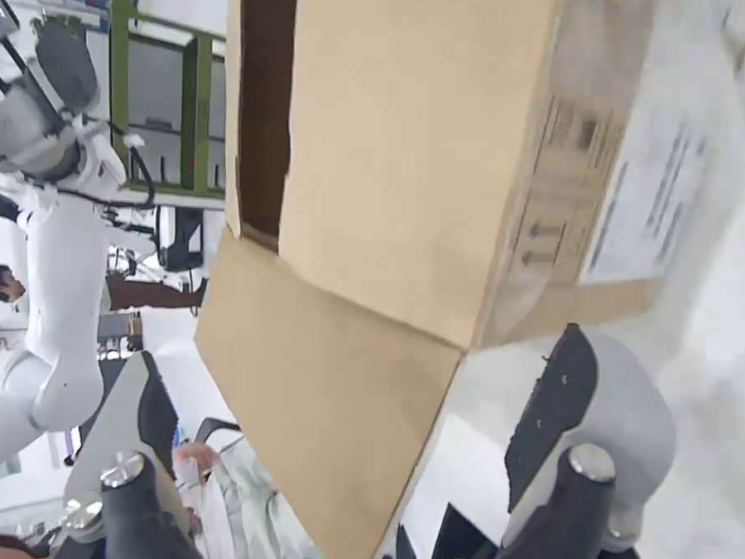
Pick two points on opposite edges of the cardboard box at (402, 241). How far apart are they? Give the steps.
Physical span ≈ 32.1 cm
Edge pixels: (229, 227), (665, 263)
Apparent span = √((665 − 229)² + (263 − 227)²) = 437 px
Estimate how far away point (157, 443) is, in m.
0.093
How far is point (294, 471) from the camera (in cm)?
22.0
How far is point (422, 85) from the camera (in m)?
0.133
